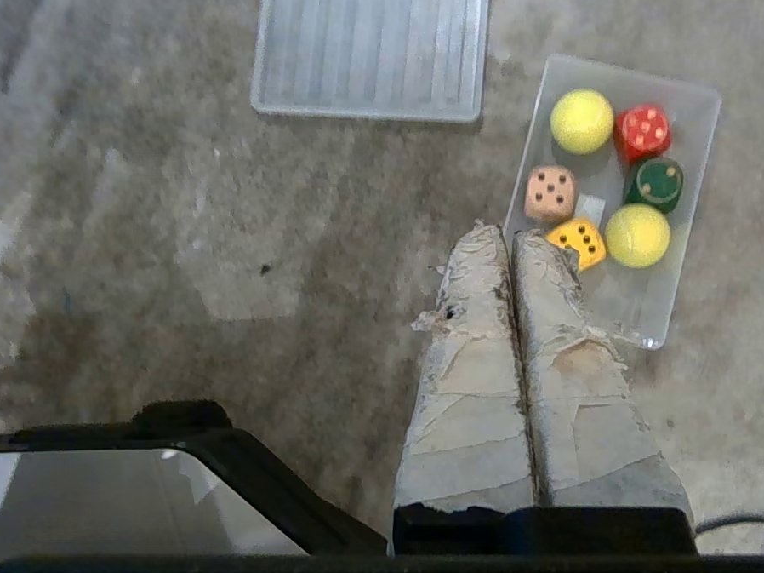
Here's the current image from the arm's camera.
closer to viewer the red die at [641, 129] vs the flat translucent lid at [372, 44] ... red die
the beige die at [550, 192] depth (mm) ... 572
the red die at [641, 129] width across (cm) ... 5.8
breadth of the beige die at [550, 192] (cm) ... 5.5
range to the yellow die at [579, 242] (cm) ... 56.2
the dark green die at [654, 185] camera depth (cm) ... 56.0
